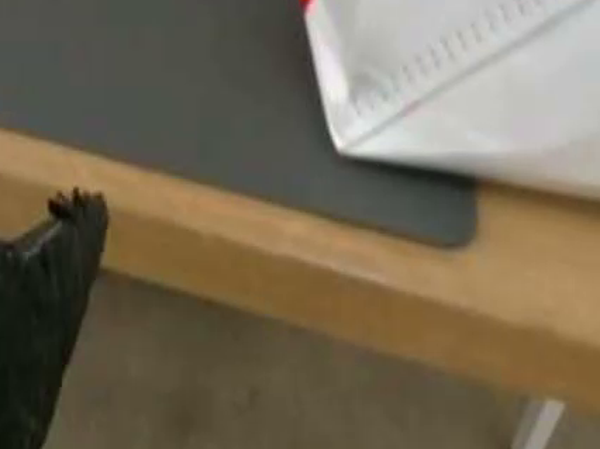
* **the surface at (466, 86) depth from viewpoint (inches):** 9
* **the surface at (335, 37) depth from viewpoint (inches):** 9
* **the surface at (590, 276) depth from viewpoint (inches):** 9
* **the surface at (141, 31) depth from viewpoint (inches):** 11
* **the surface at (440, 445) depth from viewpoint (inches):** 47
